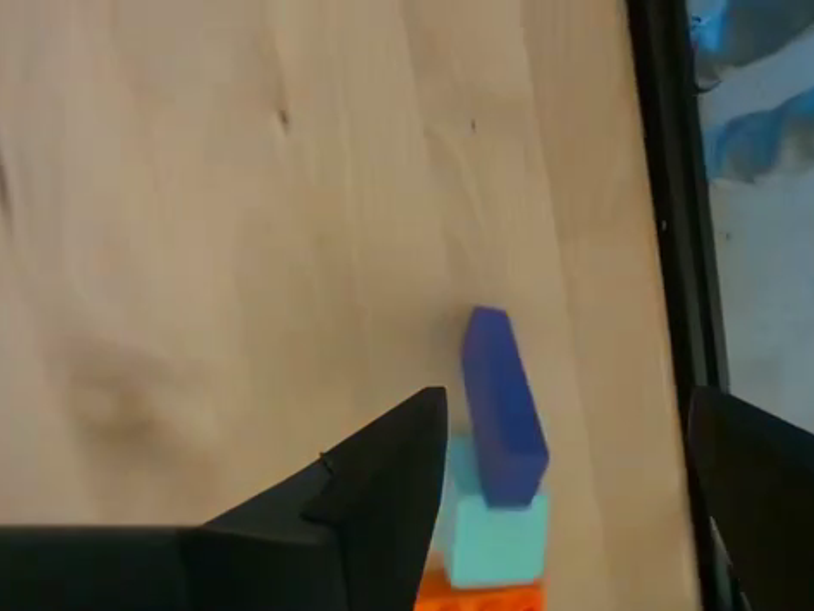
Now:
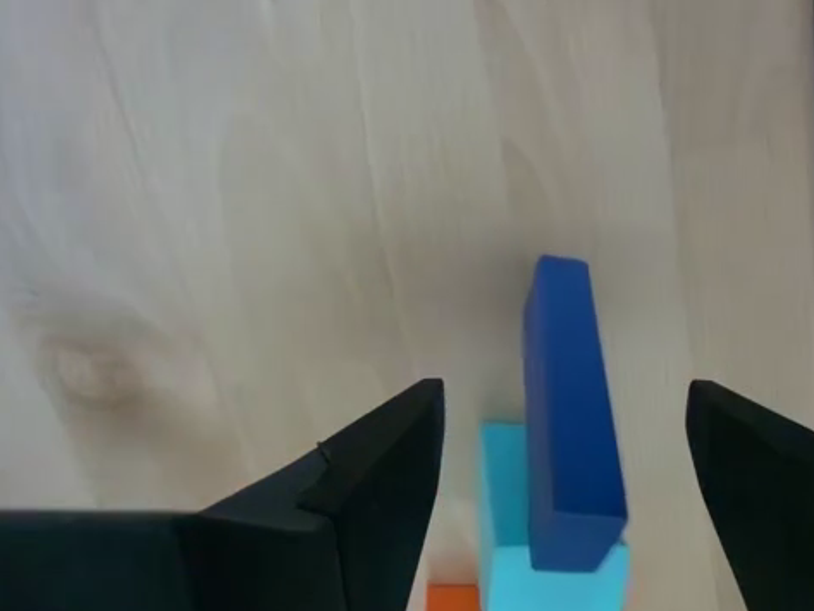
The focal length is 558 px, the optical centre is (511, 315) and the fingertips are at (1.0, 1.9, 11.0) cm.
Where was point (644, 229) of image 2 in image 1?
[544, 288]
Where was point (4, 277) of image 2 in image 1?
[42, 327]
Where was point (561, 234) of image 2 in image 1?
[486, 293]
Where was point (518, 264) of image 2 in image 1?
[455, 313]
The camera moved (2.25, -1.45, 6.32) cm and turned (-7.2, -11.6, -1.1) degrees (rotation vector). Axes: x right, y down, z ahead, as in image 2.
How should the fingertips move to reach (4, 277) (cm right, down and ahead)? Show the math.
In image 1: (42, 327)
Lens distortion: small
Without the rotation = (42, 327) rotated by (7.2, 11.6, 1.1) degrees = (207, 253)
Parallax in x = 207 - 4 = 203 px
Pixels from centre = 207 - 511 = -304 px
Depth = (focal length × move right - pixels from centre × move ahead) / parallax = (558 × 2.25 - (-304) × 6.32) / 203 = (1255.5 - (-1921.28)) / 203 = 3176.78 / 203 = 15.6 cm
Right of the camera ≈ -14.4 cm
Down from the camera ≈ -1.1 cm
Offset = (right, down, depth) - fingertips = (-14.4, -1.1, 15.6) - (1.0, 1.9, 11.0) = (-15.4, -3.0, 4.6) cm
Between the fingers? no
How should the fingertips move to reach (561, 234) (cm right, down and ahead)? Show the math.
In image 1: (486, 293)
Lens distortion: small
Without the rotation = (486, 293) rotated by (7.2, 11.6, 1.1) degrees = (601, 222)
Parallax in x = 601 - 561 = 40 px
Pixels from centre = 601 - 511 = 90 px
Depth = (focal length × move right - pixels from centre × move ahead) / parallax = (558 × 2.25 - 90 × 6.32) / 40 = (1255.5 - 568.8) / 40 = 686.7 / 40 = 17.2 cm
Right of the camera = (x - centre x) × depth / focal length = (561 - 511) × 17.2 / 558 = 1.5 cm
Down from the camera = (y - centre y) × depth / focal length = (234 - 315) × 17.2 / 558 = -2.5 cm
Offset = (right, down, depth) - fingertips = (1.5, -2.5, 17.2) - (1.0, 1.9, 11.0) = (0.5, -4.4, 6.2) cm
Between the fingers? no
